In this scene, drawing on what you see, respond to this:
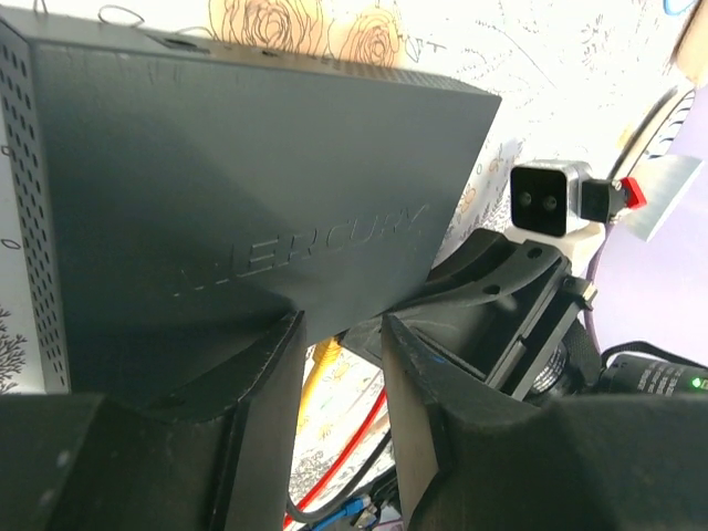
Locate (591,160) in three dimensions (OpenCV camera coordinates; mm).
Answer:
(249, -110, 435)

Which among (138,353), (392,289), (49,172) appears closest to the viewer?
(49,172)

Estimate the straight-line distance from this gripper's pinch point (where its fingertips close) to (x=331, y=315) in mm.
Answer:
18

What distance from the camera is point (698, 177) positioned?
2.160ft

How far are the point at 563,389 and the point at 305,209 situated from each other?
210mm

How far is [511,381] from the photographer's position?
0.222 meters

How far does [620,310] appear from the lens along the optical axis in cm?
70.9

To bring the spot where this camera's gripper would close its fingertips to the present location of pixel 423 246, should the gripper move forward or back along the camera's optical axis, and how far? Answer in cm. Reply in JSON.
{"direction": "forward", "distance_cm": 4.3}

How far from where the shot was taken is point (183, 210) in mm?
95

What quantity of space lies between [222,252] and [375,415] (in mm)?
282

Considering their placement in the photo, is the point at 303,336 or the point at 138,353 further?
the point at 303,336

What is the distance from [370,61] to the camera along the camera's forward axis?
0.478ft

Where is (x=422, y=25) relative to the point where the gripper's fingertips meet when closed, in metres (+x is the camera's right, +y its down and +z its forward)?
(0.029, -0.105, 0.005)

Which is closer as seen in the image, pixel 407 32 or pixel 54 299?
pixel 54 299

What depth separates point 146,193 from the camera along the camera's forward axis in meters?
0.087

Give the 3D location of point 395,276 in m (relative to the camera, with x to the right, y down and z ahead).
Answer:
(0.022, 0.003, 0.189)

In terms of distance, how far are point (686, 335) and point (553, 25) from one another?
2.102 feet

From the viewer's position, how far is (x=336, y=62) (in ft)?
0.412

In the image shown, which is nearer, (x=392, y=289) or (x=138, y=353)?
(x=138, y=353)

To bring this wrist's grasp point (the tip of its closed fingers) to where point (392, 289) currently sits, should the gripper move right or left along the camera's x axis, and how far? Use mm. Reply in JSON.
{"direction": "right", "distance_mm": 22}

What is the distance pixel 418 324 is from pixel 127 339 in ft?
0.453

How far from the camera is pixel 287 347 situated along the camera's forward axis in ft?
0.356

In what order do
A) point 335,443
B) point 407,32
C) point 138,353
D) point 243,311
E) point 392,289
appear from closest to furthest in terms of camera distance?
point 138,353 < point 243,311 < point 407,32 < point 392,289 < point 335,443

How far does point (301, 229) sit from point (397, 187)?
4.2cm

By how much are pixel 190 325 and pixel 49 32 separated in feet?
0.235

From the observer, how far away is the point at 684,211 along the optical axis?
2.184ft

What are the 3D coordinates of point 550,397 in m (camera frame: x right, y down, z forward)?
(0.120, 0.075, 0.251)
